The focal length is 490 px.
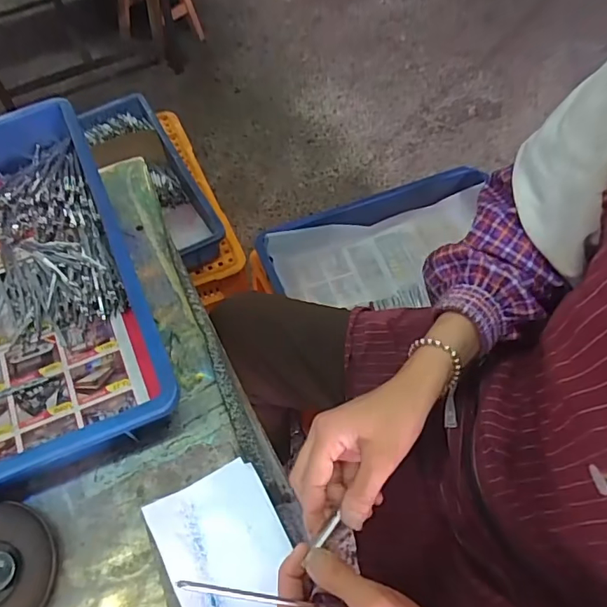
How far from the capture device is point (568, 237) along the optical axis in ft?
1.212

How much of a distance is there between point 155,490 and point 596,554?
0.312 meters

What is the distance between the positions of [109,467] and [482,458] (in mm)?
337

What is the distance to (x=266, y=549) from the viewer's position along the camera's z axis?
37.2cm

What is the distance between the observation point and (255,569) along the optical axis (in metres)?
0.363

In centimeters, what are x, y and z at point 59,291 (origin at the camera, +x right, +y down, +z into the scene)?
(-25.9, -1.0, 50.4)

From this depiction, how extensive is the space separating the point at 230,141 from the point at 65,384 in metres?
0.977

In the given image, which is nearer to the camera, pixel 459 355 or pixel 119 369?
pixel 459 355

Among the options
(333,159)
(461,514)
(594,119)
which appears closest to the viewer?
(594,119)

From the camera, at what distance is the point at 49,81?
1239 mm

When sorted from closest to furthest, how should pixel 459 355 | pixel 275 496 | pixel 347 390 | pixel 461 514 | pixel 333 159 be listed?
pixel 459 355, pixel 275 496, pixel 461 514, pixel 347 390, pixel 333 159

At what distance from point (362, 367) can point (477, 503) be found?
0.563 feet

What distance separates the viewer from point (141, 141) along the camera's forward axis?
91.8 cm

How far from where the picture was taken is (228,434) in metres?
0.458

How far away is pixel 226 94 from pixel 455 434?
121.2 centimetres

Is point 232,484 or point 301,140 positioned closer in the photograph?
point 232,484

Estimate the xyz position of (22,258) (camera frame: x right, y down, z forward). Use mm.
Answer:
(-320, -49, 537)

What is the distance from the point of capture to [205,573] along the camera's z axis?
1.167 ft

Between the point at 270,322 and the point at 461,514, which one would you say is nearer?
the point at 461,514

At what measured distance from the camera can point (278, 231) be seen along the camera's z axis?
0.825 meters

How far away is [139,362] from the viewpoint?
49.0 cm

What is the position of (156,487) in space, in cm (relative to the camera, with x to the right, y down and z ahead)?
(-12.4, 15.5, 39.3)

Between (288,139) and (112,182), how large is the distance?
78.2 cm
